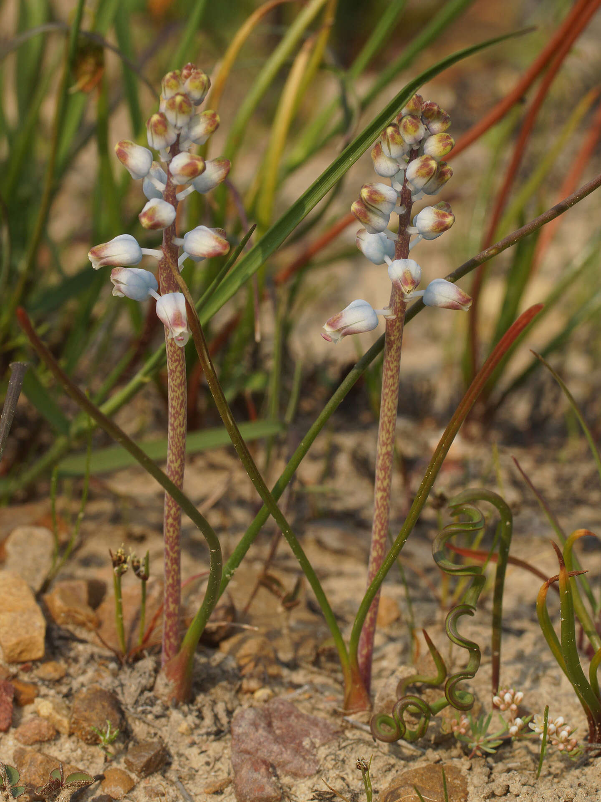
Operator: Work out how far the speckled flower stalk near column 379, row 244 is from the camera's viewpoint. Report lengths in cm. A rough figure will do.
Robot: Approx. 20 centimeters
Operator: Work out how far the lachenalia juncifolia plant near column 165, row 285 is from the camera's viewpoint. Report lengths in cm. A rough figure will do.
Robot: Approx. 20 centimeters
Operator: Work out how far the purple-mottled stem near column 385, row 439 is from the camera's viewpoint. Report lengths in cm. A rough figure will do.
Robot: Approx. 21 centimeters
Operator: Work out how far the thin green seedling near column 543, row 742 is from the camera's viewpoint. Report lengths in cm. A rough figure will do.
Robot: Approx. 22 centimeters
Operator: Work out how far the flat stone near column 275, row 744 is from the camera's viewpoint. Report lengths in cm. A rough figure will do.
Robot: Approx. 23 centimeters
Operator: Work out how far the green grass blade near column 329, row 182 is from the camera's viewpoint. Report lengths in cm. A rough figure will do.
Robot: Approx. 21 centimeters
